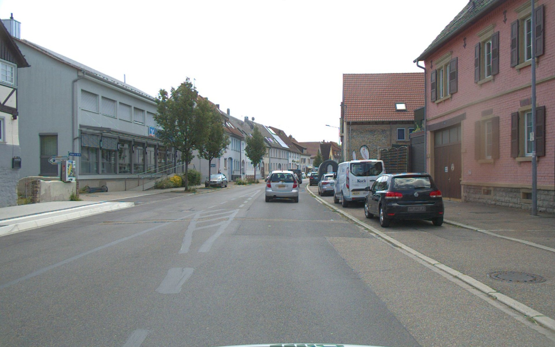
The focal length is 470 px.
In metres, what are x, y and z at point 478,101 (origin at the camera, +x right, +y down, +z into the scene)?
(8.25, -2.76, 19.58)

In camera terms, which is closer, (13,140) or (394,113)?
(13,140)

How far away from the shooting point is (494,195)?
18.3 meters

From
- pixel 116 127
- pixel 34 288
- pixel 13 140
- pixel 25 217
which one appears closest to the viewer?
pixel 34 288

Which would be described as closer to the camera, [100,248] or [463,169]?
[100,248]

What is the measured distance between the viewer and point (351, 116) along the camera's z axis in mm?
54452

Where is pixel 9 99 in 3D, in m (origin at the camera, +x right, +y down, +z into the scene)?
(-11.52, -2.86, 19.77)

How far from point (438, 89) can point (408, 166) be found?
20.1ft

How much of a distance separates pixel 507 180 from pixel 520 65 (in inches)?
157

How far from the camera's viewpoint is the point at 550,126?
14.7 meters

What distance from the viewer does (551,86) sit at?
1469 centimetres

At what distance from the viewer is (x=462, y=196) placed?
71.3 ft

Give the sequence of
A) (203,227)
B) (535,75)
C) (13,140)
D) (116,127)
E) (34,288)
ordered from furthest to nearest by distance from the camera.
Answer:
(116,127), (13,140), (535,75), (203,227), (34,288)

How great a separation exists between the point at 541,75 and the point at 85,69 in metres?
31.8

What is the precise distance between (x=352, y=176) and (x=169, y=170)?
3398 centimetres

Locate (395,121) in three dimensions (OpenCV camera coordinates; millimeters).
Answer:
(12951, -5438, 53539)

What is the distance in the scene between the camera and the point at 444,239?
10.9 meters

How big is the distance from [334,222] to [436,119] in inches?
467

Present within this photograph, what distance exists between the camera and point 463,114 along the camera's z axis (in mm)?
21095

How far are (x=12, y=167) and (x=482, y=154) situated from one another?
779 inches

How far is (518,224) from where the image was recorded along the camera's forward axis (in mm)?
12653

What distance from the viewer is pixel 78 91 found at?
32135 mm

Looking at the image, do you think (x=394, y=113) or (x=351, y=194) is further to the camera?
(x=394, y=113)
